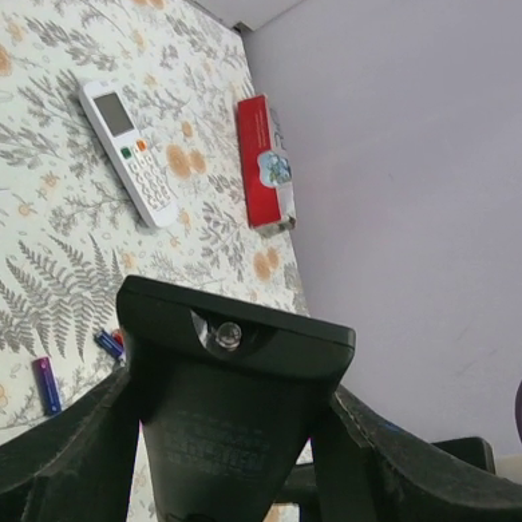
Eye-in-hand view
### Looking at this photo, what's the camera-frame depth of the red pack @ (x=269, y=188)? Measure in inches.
About 27.1 in

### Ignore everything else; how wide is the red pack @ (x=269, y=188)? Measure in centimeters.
About 5.9 cm

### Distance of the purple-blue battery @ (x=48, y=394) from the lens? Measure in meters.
About 0.371 m

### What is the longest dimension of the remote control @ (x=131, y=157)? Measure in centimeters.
About 14.0 cm

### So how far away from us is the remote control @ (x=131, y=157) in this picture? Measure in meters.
About 0.481 m

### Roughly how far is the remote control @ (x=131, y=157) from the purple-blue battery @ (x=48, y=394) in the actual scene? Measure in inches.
About 9.2 in

